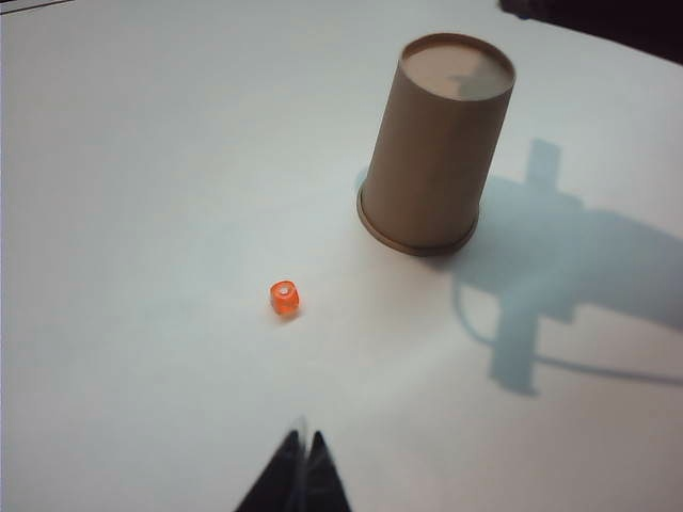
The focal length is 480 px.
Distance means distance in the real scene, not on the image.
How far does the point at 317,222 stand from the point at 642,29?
17.6 centimetres

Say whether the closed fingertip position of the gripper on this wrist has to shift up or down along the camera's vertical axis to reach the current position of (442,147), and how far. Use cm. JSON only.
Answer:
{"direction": "up", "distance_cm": 8.7}

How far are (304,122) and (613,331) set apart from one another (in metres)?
0.225

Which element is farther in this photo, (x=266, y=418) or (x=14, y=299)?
(x=14, y=299)

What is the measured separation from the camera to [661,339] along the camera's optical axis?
249 mm

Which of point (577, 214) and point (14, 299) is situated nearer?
point (14, 299)

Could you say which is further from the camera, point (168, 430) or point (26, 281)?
point (26, 281)

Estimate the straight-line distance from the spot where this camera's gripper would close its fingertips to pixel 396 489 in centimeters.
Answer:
11.9

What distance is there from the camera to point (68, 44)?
1.178 feet

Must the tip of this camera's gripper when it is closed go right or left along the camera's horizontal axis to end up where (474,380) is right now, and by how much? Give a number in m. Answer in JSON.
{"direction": "right", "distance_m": 0.067}

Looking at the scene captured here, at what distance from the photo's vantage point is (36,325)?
0.741 feet

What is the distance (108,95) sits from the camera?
1.077ft

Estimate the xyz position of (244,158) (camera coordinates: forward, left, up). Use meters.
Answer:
(0.303, 0.066, 0.062)

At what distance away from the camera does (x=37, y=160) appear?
288 millimetres

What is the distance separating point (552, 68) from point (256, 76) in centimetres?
23.5

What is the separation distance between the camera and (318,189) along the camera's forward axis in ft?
0.960

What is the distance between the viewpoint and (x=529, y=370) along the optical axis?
23.3cm

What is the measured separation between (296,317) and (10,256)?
149 millimetres

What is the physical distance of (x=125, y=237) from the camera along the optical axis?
0.260 meters

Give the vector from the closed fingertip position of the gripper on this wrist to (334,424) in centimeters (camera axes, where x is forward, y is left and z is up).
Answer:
(11.5, -0.2, -3.4)

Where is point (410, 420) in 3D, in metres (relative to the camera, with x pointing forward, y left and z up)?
(0.214, -0.026, -0.072)

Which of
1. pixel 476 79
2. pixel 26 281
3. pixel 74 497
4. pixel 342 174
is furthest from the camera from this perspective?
pixel 342 174

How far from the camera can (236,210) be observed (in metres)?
0.277

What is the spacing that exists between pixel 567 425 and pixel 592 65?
0.314 metres

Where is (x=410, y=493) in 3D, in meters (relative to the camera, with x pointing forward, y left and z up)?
(0.196, -0.024, -0.095)

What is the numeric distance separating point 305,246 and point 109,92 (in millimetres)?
186

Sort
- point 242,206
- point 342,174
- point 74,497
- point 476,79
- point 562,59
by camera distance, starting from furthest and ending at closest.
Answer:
point 562,59, point 342,174, point 242,206, point 476,79, point 74,497
